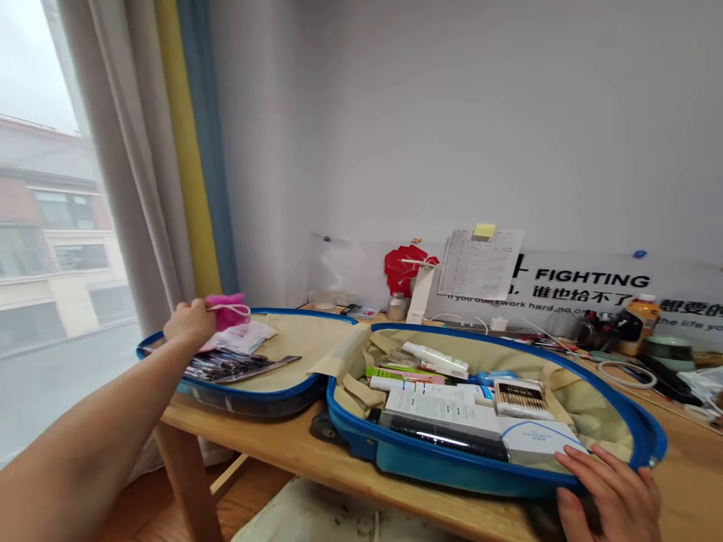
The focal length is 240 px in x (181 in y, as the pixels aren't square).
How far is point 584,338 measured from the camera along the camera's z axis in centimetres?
62.5

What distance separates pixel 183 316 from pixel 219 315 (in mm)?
66

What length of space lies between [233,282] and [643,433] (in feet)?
3.554

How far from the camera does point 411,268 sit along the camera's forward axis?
0.840 m

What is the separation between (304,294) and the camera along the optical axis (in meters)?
1.042

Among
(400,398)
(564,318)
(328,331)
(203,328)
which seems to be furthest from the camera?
(564,318)

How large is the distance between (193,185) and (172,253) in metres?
0.249

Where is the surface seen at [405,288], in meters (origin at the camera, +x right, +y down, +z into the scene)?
(0.167, 0.089, 0.847)

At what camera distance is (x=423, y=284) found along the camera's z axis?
80.5 cm

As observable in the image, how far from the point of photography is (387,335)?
0.547 metres

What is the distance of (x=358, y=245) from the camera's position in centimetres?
116.0

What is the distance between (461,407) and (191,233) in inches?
33.48

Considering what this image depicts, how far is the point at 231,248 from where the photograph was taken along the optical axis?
88.2 centimetres

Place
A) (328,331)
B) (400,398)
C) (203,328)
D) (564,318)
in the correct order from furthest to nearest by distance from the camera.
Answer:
(564,318)
(328,331)
(203,328)
(400,398)

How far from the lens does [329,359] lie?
0.399 meters

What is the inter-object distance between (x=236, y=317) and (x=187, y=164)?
54.5 centimetres

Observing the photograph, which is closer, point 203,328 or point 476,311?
point 203,328

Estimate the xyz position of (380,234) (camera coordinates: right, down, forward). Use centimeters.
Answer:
(12.2, -27.8, 138.9)

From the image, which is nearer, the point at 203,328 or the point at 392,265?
the point at 203,328

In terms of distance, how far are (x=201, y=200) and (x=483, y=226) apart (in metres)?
0.827

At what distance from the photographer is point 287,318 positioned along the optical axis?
2.157 ft

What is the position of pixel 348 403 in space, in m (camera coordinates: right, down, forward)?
(-0.016, 0.251, 0.335)

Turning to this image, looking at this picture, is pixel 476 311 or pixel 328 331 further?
pixel 476 311
